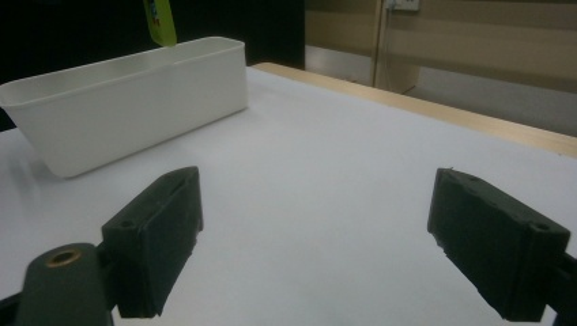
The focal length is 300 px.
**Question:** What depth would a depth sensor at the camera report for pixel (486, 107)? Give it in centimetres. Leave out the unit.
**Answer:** 191.3

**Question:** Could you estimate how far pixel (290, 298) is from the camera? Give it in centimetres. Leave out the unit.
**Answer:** 20.3

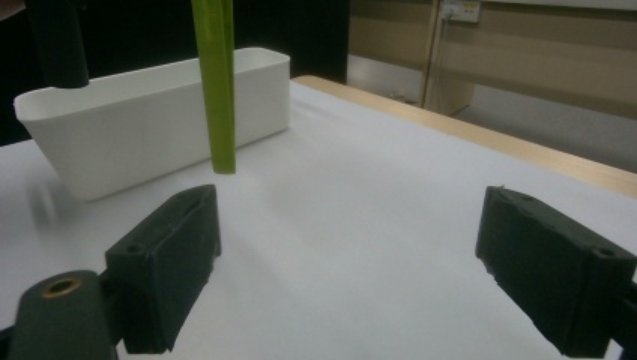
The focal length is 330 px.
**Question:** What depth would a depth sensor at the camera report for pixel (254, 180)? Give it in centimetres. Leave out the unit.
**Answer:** 35.6

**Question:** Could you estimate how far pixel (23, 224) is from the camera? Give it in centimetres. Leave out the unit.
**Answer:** 30.4

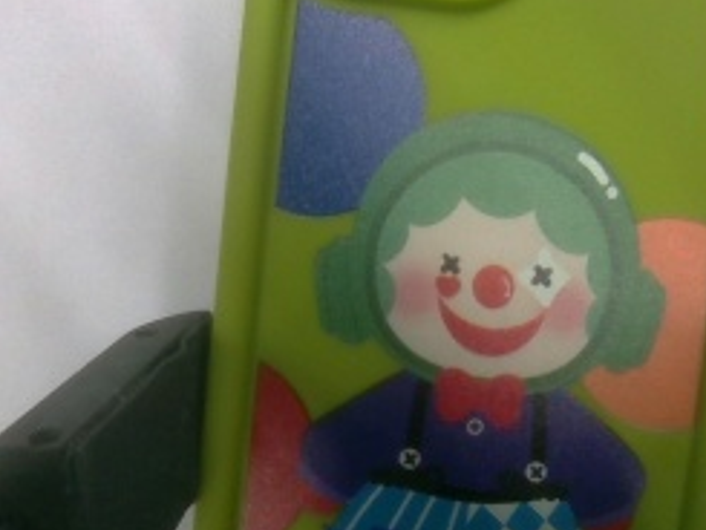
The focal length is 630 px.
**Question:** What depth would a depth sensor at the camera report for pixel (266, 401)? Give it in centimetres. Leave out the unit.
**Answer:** 8.3

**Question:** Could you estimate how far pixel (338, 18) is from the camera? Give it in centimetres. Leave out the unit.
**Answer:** 8.3

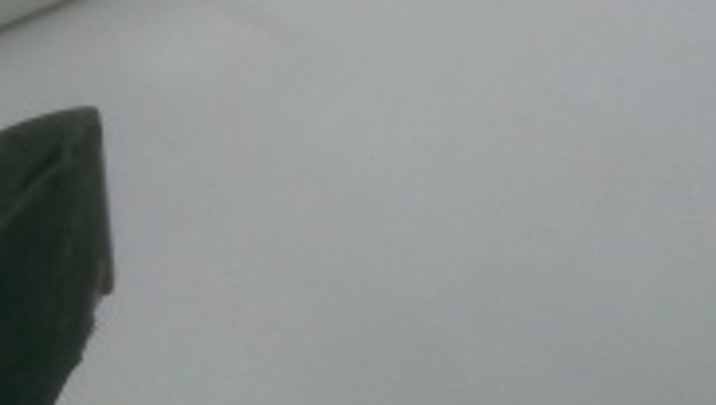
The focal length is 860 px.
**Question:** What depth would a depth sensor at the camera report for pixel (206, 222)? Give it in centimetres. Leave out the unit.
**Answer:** 28.0

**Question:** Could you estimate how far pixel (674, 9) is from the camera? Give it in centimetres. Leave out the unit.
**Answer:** 35.4

